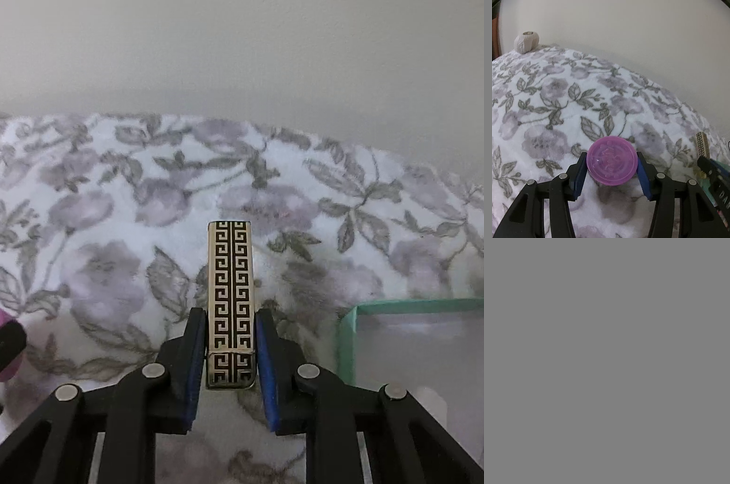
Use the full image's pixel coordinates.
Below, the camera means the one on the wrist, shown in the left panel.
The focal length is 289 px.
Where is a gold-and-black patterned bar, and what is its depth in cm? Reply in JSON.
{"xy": [230, 294], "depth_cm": 12.5}
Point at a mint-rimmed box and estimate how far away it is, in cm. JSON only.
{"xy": [451, 302], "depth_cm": 13.6}
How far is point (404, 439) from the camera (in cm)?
4.8
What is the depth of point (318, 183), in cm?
23.1
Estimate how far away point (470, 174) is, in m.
0.27
